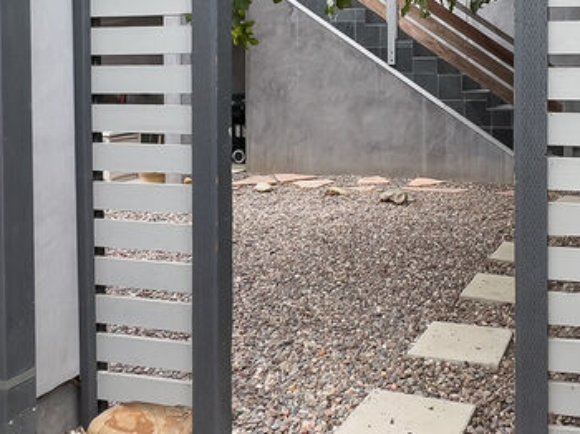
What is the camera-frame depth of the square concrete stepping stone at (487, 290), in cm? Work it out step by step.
Edge pixels: (460, 294), (514, 299)
Actual size across the line of sight ≈ 30.1 cm
Size in the image = √((514 − 460)² + (299 − 294)²) = 54 px
Focal length ≈ 740 px
Depth = focal length × actual size / size in the image = 740 × 30.1 / 54 = 412.5 cm
